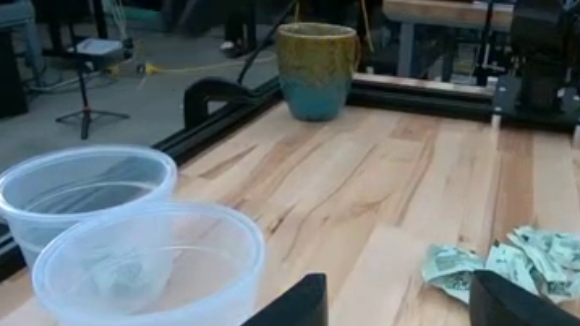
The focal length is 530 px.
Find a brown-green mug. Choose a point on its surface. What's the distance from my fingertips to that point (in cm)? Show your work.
Where the fingertips would meet: at (405, 297), depth ≈ 11.0 cm
Brown-green mug: at (318, 46), depth ≈ 65.2 cm
Ahead = object depth - fingertip depth = 65.2 - 11.0 = 54.2 cm
Right of the fingertips ≈ -5.8 cm
Down from the fingertips ≈ -21.7 cm
Distance = √(ahead² + right² + down²) = √(54.2² + (-5.8)² + (-21.7)²) = 58.7 cm
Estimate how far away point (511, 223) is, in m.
0.47
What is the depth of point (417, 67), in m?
2.14
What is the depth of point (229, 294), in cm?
23.0
